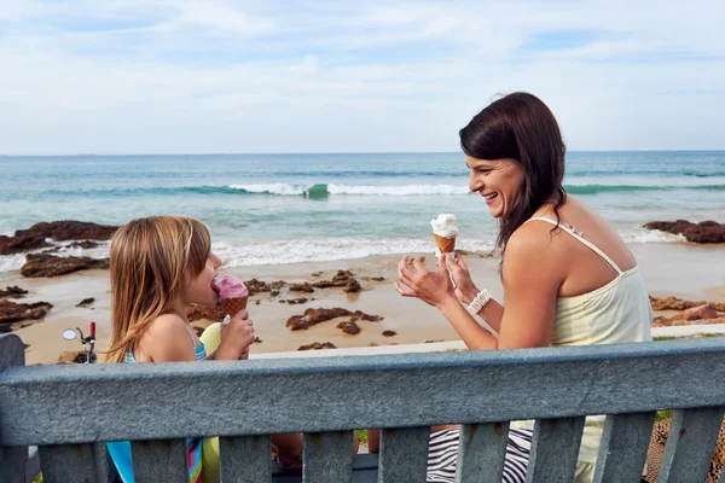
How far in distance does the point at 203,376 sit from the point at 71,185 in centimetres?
4100

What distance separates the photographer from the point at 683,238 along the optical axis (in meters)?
16.0

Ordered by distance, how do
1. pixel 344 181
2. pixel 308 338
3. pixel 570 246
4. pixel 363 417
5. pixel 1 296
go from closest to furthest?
pixel 363 417, pixel 570 246, pixel 308 338, pixel 1 296, pixel 344 181

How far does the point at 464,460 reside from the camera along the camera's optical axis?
4.60ft

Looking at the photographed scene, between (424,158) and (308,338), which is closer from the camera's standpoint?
(308,338)

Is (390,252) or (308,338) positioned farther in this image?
(390,252)

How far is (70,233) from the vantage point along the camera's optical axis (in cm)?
1631

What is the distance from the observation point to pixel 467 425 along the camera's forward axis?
1.36m

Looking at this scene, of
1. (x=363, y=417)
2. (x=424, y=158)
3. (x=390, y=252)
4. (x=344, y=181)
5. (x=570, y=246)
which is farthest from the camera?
(x=424, y=158)

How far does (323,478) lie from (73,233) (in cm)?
1666

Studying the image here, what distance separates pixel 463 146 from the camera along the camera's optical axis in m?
2.46

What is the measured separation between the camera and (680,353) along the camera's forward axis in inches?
53.4

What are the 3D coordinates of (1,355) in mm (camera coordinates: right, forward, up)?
(-658, 1171, -208)

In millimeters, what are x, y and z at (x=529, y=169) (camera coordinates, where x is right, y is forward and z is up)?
(593, 2275, 255)

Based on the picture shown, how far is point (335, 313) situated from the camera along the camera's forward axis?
27.3 ft

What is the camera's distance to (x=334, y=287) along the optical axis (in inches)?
403

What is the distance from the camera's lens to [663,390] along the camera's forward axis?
4.53 ft

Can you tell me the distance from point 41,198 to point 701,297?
2868 centimetres

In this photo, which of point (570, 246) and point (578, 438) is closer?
point (578, 438)

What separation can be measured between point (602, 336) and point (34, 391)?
170cm

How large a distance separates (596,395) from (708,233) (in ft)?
52.9

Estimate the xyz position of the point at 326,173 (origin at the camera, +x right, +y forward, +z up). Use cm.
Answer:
(-279, 5022, 534)

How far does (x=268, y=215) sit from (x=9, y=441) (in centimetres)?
2135
